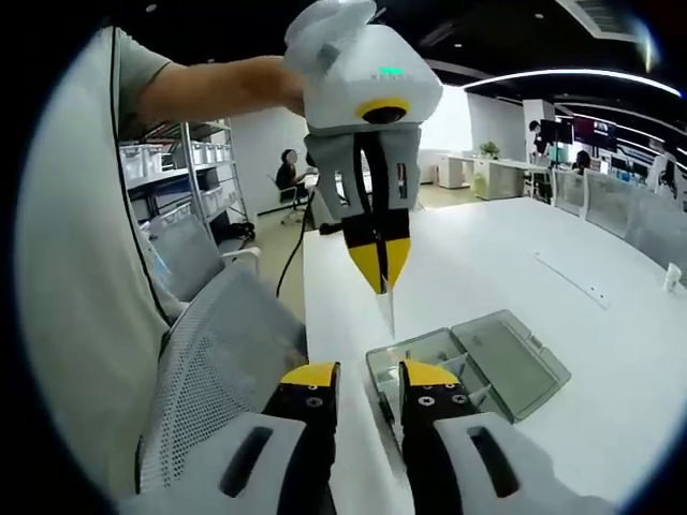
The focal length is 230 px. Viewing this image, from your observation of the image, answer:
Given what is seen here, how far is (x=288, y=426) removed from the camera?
0.178ft

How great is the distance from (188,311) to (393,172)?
26.1cm

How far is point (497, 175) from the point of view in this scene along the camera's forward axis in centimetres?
331.0

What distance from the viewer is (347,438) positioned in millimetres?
202

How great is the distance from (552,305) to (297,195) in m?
3.68

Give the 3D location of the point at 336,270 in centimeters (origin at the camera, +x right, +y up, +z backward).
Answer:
(-6.1, -2.3, -55.0)

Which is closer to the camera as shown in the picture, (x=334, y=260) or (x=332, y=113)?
(x=332, y=113)

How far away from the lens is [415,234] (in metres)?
0.68

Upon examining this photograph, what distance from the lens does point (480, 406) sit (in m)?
0.20

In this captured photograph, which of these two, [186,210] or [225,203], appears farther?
[225,203]

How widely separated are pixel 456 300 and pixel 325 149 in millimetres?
355

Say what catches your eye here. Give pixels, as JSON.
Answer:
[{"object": "long thin strip", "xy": [569, 279]}, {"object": "thin clear divider", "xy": [390, 311]}, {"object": "grey mesh chair", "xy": [215, 365]}, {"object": "box", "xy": [424, 359]}]

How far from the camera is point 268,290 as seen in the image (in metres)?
0.35

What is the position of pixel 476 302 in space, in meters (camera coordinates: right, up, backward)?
(0.212, -0.075, -0.379)

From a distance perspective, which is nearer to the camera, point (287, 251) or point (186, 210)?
point (186, 210)

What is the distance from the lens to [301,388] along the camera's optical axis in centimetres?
8.0

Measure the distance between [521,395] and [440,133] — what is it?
16.596 ft

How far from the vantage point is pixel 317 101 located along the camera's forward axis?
91 mm
